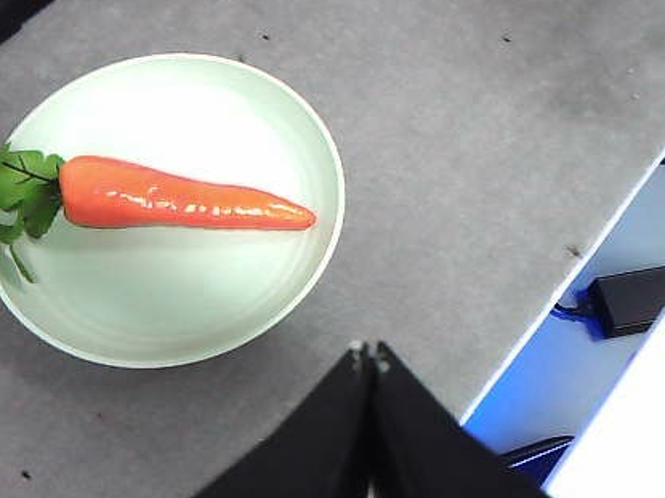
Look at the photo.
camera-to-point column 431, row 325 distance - 41 centimeters
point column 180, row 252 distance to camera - 43 centimeters
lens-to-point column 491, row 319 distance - 41 centimeters
